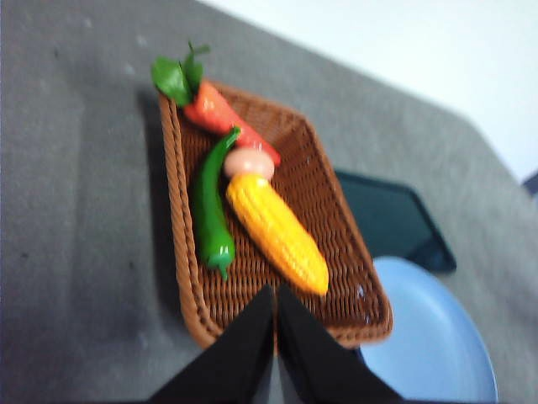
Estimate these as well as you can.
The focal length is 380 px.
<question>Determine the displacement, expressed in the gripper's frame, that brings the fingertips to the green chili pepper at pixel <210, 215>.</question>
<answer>Go 5.8 cm left, 5.8 cm down and 20.6 cm forward.</answer>
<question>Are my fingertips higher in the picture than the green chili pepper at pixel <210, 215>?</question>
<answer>No.</answer>
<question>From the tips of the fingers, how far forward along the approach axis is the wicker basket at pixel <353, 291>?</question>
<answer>Roughly 21.2 cm.</answer>
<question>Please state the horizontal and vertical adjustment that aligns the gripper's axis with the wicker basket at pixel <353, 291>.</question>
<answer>In gripper coordinates, pointing the fingers straight at the wicker basket at pixel <353, 291> calls for a shift of 7.5 cm right and 14.0 cm down.</answer>
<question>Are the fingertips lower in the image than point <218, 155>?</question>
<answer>Yes.</answer>
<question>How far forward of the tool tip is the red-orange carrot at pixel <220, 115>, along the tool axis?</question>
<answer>30.4 cm in the pointing direction.</answer>
